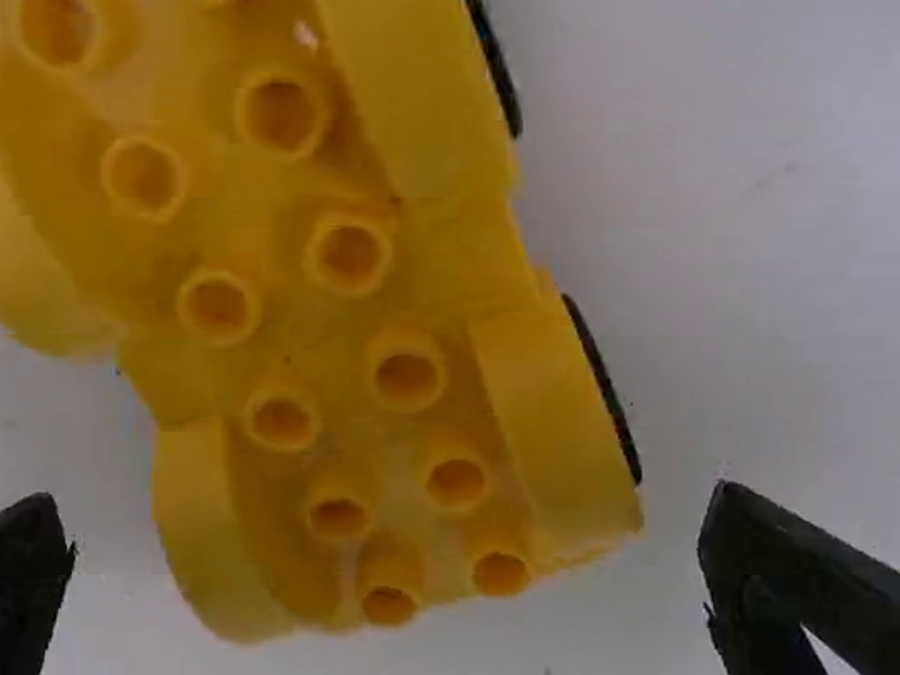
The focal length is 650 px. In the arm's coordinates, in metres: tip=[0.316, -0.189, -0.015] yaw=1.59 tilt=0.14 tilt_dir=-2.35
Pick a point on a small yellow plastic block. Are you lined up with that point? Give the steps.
Small yellow plastic block: pixel (207, 154)
Where the gripper would land: (383, 523)
Offset right in the image ~ -0.017 m
Offset up in the image ~ 0.055 m
Image right, in the arm's axes = (cos(yaw), sin(yaw)) = (cos(1.59), sin(1.59)) = (-0.019, 1.000)
Image up, in the arm's axes = (-sin(yaw), cos(yaw)) = (-1.000, -0.019)
Move = offset right * image right + offset up * image up = -0.017 * (-0.019, 1.000) + 0.055 * (-1.000, -0.019) = (-0.055, -0.018) m
Target = tip + move = (0.316, -0.189) + (-0.055, -0.018) = (0.261, -0.207) m
Distance to move = sqrt((-0.055)**2 + (-0.018)**2) = 0.058 m
Lined up (within 0.02 m)? 0.058 >= 0.02, so no
